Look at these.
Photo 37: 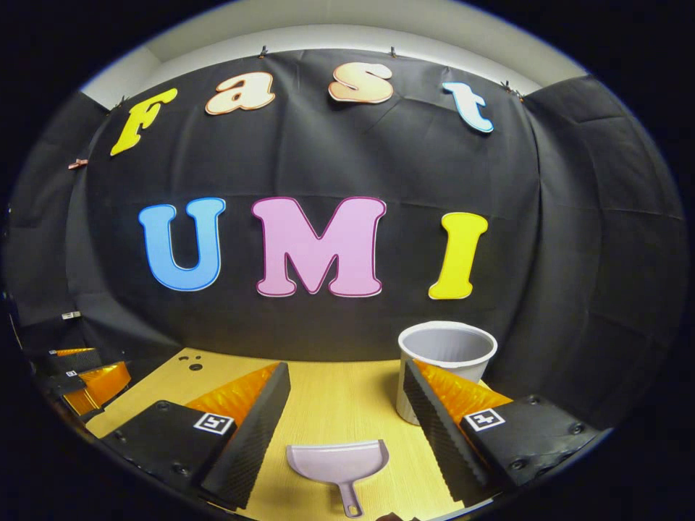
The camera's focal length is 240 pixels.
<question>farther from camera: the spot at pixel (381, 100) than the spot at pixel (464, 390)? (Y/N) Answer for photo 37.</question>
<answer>Y</answer>
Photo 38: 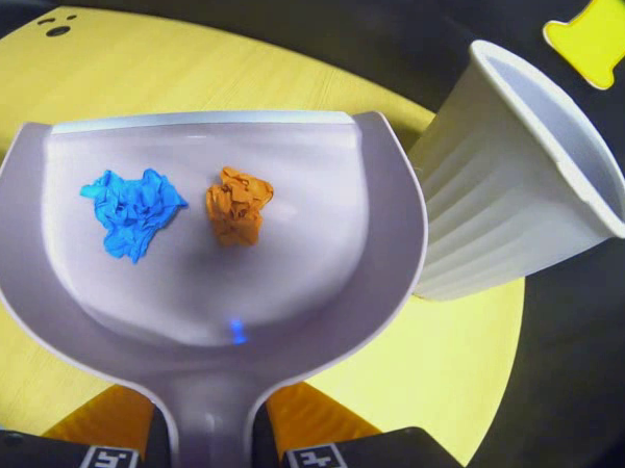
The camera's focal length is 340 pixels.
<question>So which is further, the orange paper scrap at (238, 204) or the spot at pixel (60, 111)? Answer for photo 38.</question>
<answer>The spot at pixel (60, 111)</answer>
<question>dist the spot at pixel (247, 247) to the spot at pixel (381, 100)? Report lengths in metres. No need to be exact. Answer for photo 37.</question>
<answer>About 0.61 m</answer>
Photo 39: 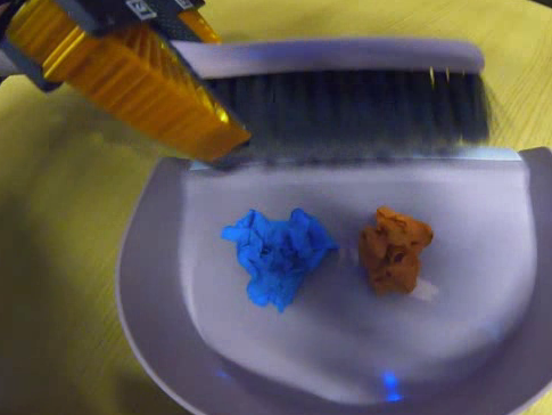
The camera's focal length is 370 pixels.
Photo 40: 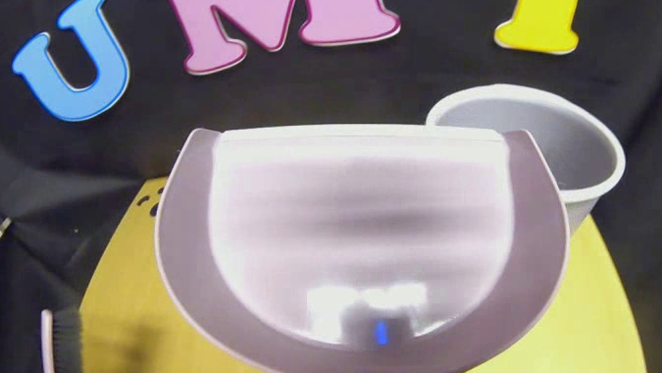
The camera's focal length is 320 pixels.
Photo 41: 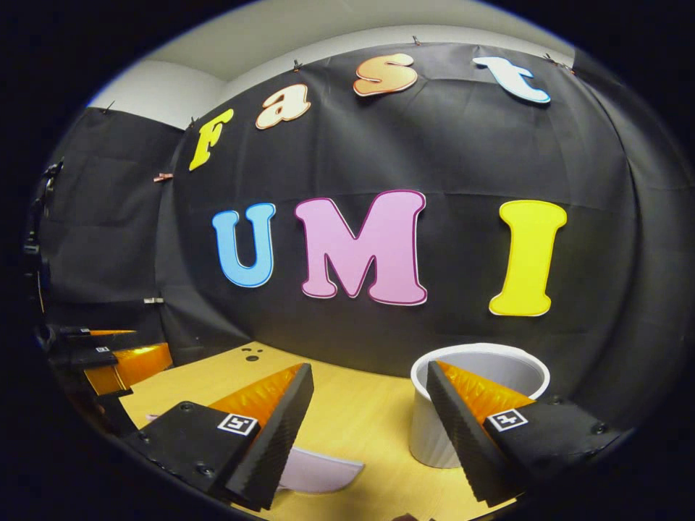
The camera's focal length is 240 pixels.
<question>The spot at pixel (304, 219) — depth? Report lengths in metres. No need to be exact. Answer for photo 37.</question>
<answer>About 0.59 m</answer>
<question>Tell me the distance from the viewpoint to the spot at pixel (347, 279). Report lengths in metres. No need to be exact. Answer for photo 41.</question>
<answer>About 0.60 m</answer>
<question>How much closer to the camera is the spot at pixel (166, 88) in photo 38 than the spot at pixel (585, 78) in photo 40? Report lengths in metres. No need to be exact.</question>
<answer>0.15 m</answer>
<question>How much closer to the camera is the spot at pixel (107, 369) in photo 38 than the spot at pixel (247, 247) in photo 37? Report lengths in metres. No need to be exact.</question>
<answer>0.50 m</answer>
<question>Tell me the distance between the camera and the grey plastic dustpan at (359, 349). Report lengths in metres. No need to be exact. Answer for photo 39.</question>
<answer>About 0.14 m</answer>
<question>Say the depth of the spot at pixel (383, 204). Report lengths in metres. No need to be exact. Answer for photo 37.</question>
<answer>About 0.59 m</answer>
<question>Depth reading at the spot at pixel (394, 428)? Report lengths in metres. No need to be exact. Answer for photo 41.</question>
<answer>About 0.39 m</answer>
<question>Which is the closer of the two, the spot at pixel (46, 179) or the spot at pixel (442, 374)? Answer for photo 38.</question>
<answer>The spot at pixel (46, 179)</answer>
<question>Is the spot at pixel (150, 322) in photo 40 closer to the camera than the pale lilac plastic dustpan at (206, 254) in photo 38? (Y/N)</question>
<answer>N</answer>
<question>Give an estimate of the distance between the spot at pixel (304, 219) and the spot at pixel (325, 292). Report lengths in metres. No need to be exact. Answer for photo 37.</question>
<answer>About 0.24 m</answer>
